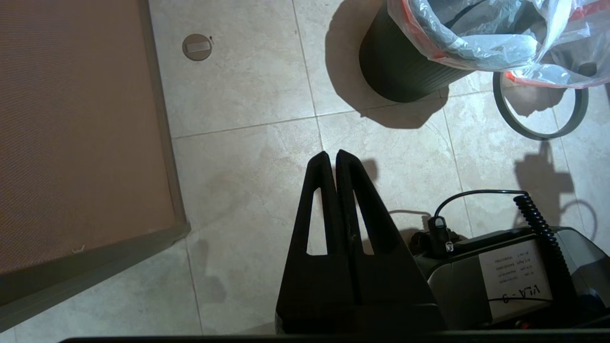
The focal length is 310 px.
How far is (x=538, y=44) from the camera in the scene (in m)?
0.445

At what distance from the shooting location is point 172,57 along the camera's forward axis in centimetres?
64.8

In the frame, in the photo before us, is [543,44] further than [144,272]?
No

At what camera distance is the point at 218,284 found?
0.623 meters

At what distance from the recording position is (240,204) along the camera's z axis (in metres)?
0.648

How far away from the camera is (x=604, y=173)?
0.788 m

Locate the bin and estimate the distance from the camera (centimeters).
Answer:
[401, 71], 58.0 centimeters

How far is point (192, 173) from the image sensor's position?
0.636 meters

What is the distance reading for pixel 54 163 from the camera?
0.231 metres

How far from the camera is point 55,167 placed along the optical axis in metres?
0.232

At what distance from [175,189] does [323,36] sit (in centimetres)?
46.6

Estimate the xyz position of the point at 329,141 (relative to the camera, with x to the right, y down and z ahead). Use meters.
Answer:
(0.057, -0.074, 0.684)

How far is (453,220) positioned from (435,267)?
0.328 metres

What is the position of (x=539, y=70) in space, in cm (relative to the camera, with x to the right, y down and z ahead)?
(55.8, -24.8, 72.3)

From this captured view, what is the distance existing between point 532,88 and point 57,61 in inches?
37.40

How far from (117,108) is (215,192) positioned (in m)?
0.292

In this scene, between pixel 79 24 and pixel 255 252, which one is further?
pixel 255 252

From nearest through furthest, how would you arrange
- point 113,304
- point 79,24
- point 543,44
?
point 79,24 → point 543,44 → point 113,304
